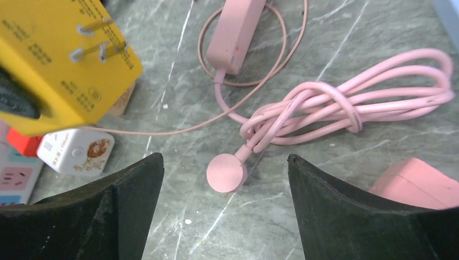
On screen, must the pink socket strip at (327, 103) move down or up to reach the pink socket block at (412, 184)? Answer in JSON. -> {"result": "down"}
As seen from the wrist camera, should the yellow plastic cube socket at (75, 89) be pushed left or right so that it lines up with the gripper? Answer in JSON. -> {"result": "right"}
What horizontal direction, left or right, takes the yellow plastic cube socket at (75, 89) to the pink socket block at (412, 184) in this picture? Answer in JSON. -> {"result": "right"}
Which way do you shift the gripper sideways to widen the gap between it and the pink socket strip at (327, 103)? Answer in JSON. -> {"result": "left"}
Will moving the gripper forward by 3 centimeters undershoot the pink socket strip at (327, 103) at the fingertips? Answer in JSON. -> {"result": true}
To drag the pink socket block at (412, 184) across to the yellow plastic cube socket at (75, 89), does it go up or down in the image? Answer in JSON. -> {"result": "up"}
Is the yellow plastic cube socket at (75, 89) supposed to come closer to the camera or go farther from the camera to get to the pink socket strip at (327, 103)? Answer in JSON. -> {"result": "farther"}
